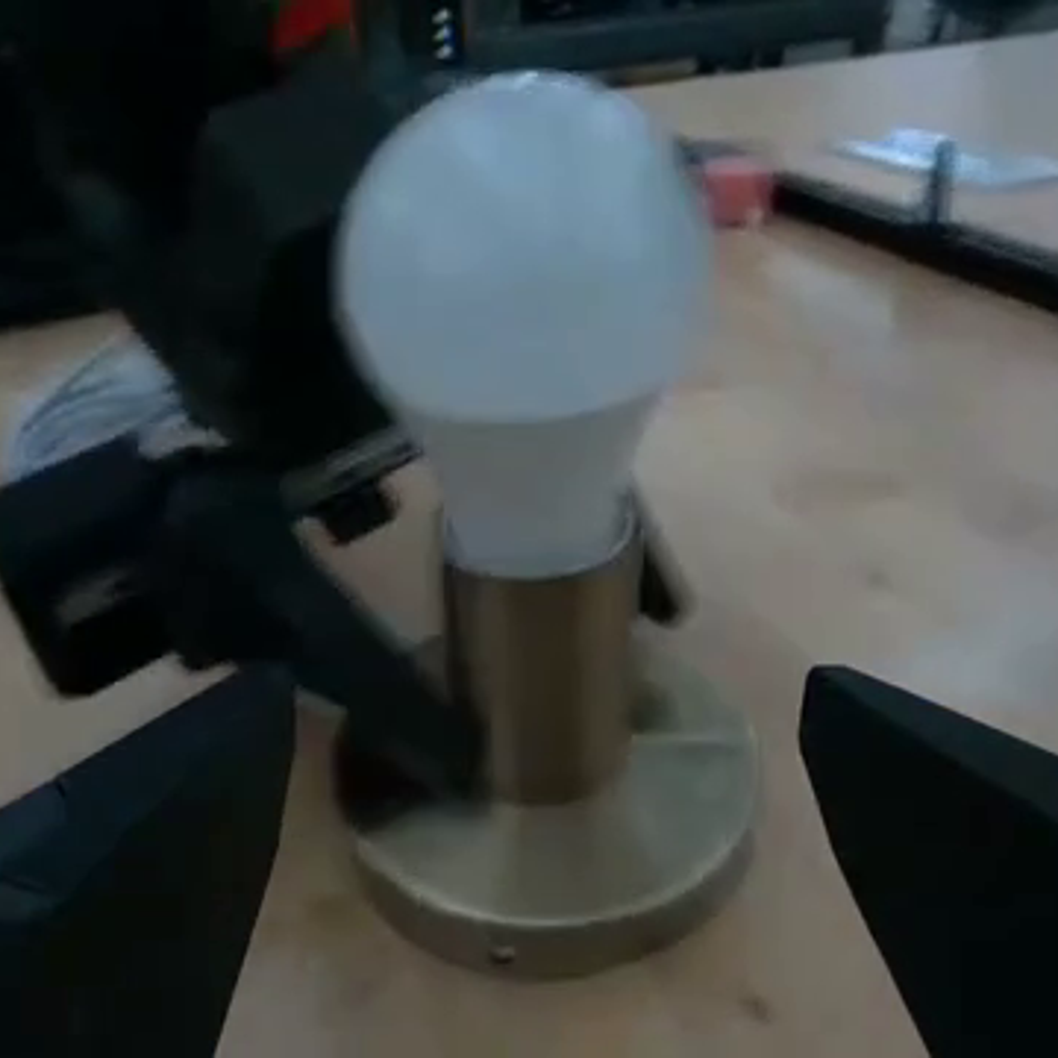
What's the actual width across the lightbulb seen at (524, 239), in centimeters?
Roughly 5.7 centimeters.
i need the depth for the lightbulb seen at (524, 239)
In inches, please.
Close to 5.5 inches.
